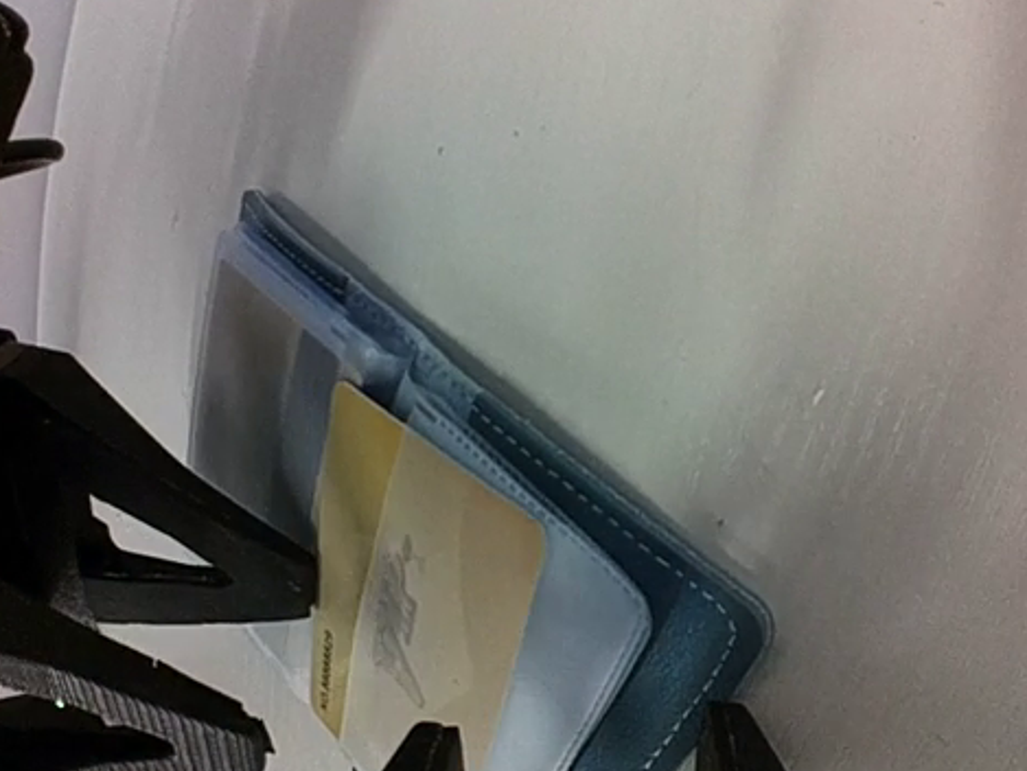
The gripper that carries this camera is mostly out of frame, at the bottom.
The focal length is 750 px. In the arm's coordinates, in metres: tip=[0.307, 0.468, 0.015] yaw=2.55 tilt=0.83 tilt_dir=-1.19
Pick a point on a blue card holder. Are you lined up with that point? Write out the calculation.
Blue card holder: at (708, 638)
Where the gripper would land if lowered vertically: (597, 734)
Offset right in the picture ~ 0.015 m
Offset up in the picture ~ 0.017 m
Picture right, in the arm's axes = (cos(yaw), sin(yaw)) = (cos(2.55), sin(2.55)) = (-0.830, 0.558)
Picture up, in the arm's axes = (-sin(yaw), cos(yaw)) = (-0.558, -0.830)
Move = offset right * picture right + offset up * picture up = 0.015 * (-0.830, 0.558) + 0.017 * (-0.558, -0.830) = (-0.022, -0.006) m
Goal = tip + move = (0.307, 0.468) + (-0.022, -0.006) = (0.285, 0.462) m
Length of the move = sqrt((-0.022)**2 + (-0.006)**2) = 0.023 m
Lined up (within 0.02 m)? 0.023 >= 0.02, so no
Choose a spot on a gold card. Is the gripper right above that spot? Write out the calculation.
Gold card: at (428, 557)
Where the gripper would land if lowered vertically: (597, 734)
Offset right in the picture ~ -0.035 m
Offset up in the picture ~ 0.021 m
Picture right, in the arm's axes = (cos(yaw), sin(yaw)) = (cos(2.55), sin(2.55)) = (-0.830, 0.558)
Picture up, in the arm's axes = (-sin(yaw), cos(yaw)) = (-0.558, -0.830)
Move = offset right * picture right + offset up * picture up = -0.035 * (-0.830, 0.558) + 0.021 * (-0.558, -0.830) = (0.017, -0.037) m
Goal = tip + move = (0.307, 0.468) + (0.017, -0.037) = (0.324, 0.431) m
Length of the move = sqrt(0.017**2 + (-0.037)**2) = 0.041 m
Lined up (within 0.02 m)? 0.041 >= 0.02, so no
